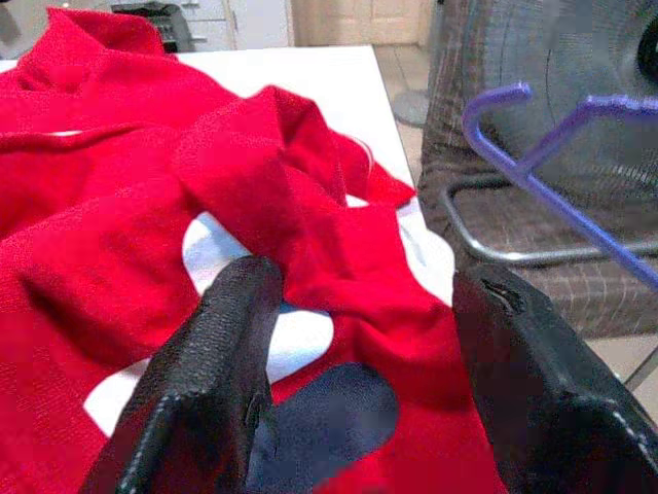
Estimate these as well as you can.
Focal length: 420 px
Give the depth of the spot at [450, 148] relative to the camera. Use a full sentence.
Seen from the camera, the spot at [450, 148] lies at a depth of 865 millimetres.

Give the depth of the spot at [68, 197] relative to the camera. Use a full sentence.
Seen from the camera, the spot at [68, 197] lies at a depth of 167 millimetres.

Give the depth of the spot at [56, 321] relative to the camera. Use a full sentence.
Seen from the camera, the spot at [56, 321] lies at a depth of 91 millimetres.

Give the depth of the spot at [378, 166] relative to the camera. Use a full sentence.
Seen from the camera, the spot at [378, 166] lies at a depth of 327 millimetres.

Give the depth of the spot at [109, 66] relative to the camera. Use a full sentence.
Seen from the camera, the spot at [109, 66] lies at a depth of 217 millimetres.

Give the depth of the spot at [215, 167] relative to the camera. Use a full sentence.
Seen from the camera, the spot at [215, 167] lies at a depth of 102 millimetres.

